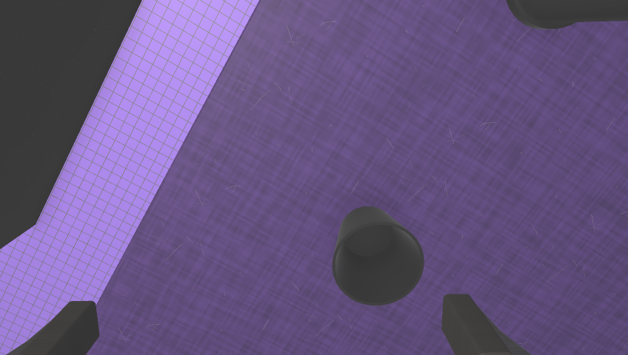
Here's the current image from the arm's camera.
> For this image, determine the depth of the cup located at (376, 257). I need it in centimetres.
Close to 53.9 cm.
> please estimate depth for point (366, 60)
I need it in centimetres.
Its depth is about 48.7 cm.
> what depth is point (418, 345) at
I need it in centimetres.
Approximately 58.3 cm.
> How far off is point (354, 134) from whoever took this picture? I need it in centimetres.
The depth is 50.8 cm.
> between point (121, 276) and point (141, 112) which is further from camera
It would be point (141, 112).
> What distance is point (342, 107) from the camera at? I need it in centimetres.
Depth: 50.0 cm.
